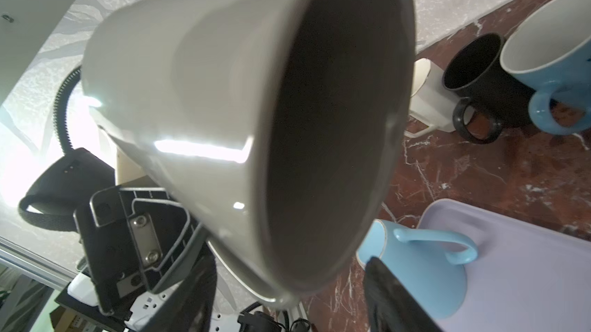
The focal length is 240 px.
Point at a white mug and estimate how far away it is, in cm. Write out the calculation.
Pixel: (432, 100)
Edge pixels: (429, 132), (439, 67)
Size in the image = sqrt((439 - 429)^2 + (132 - 67)^2) = 66 px
Physical size ≈ 10.3 cm
Distance from the camera = focal length * physical size / size in the image = 240 * 10.3 / 66 = 37.5 cm
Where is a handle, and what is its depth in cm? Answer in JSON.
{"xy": [405, 234], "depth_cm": 27.2}
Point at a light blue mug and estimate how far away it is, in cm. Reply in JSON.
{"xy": [428, 268], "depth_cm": 26.7}
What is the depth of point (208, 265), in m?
0.088
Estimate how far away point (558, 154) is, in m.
0.257
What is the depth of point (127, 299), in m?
0.144
